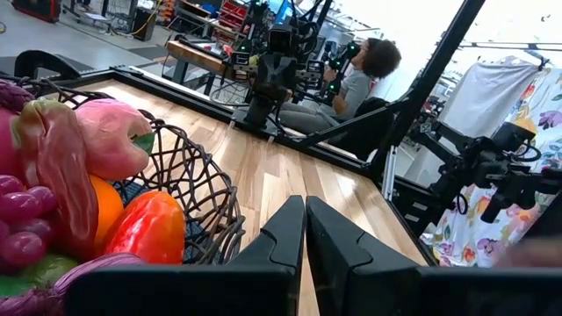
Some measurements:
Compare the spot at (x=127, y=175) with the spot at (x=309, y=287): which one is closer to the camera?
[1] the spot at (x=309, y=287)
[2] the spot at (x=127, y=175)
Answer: [2] the spot at (x=127, y=175)
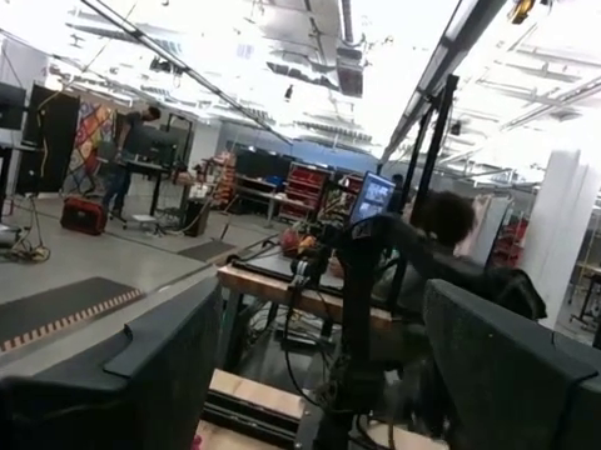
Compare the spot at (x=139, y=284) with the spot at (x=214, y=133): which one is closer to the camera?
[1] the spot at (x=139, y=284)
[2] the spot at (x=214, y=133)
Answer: [1] the spot at (x=139, y=284)
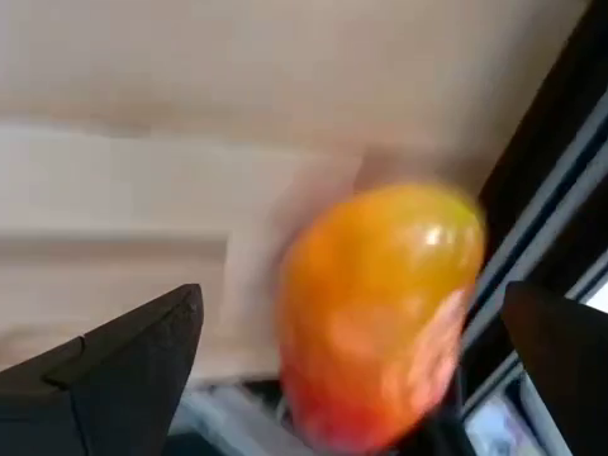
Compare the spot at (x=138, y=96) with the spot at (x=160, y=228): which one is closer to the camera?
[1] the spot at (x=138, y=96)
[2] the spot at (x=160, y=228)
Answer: [1] the spot at (x=138, y=96)
